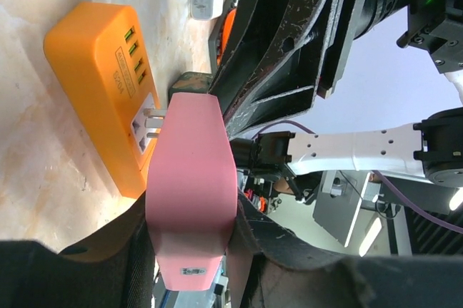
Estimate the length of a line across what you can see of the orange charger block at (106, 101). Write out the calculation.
Physical span ≈ 5.6 cm
Opposite edges: (78, 117), (152, 77)
Span in the image = √((152 - 78)² + (117 - 77)²) = 84 px
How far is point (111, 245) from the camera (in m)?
0.077
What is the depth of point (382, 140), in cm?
46.0
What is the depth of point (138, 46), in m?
0.191
